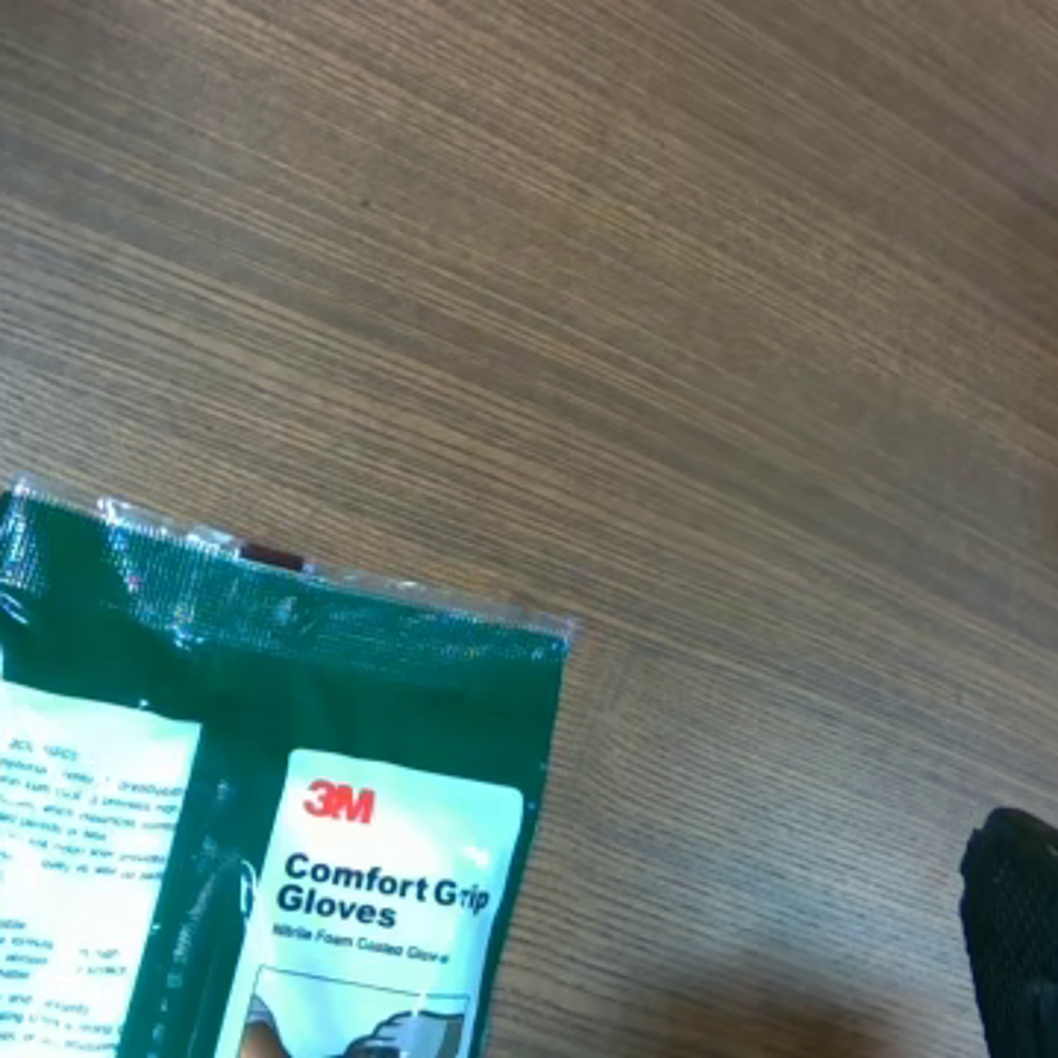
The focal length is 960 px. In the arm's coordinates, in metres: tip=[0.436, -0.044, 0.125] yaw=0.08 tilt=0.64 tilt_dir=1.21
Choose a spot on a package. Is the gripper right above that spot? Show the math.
Package: pixel (230, 753)
Where the gripper would land: (303, 742)
Error right in the image ≈ -0.016 m
Error up in the image ≈ -0.003 m
Image right, in the arm's axes = (cos(yaw), sin(yaw)) = (cos(0.08), sin(0.08)) = (0.997, 0.080)
Image up, in the arm's axes = (-sin(yaw), cos(yaw)) = (-0.080, 0.997)
Move = error right × image right + error up × image up = -0.016 × (0.997, 0.080) + (-0.003) × (-0.080, 0.997) = (-0.016, -0.004) m
New position = tip + move = (0.436, -0.044) + (-0.016, -0.004) = (0.420, -0.048) m
Distance to move = √((-0.016)² + (-0.004)²) = 0.016 m
Lined up (within 0.02 m)? 0.016 < 0.02, so yes
